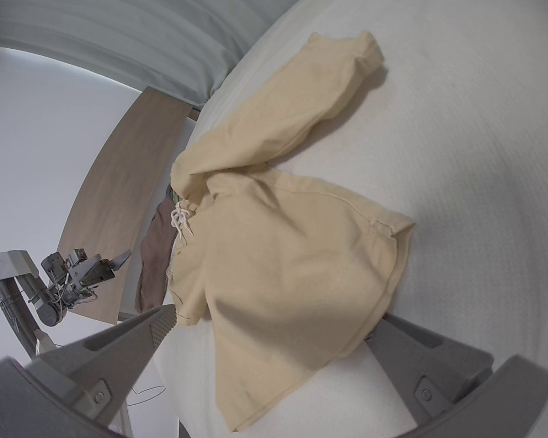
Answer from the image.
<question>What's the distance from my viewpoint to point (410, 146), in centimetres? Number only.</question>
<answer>9.1</answer>
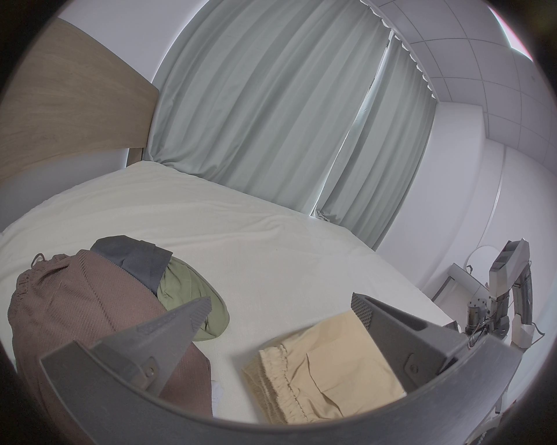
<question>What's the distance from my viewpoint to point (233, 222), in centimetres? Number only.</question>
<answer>56.1</answer>
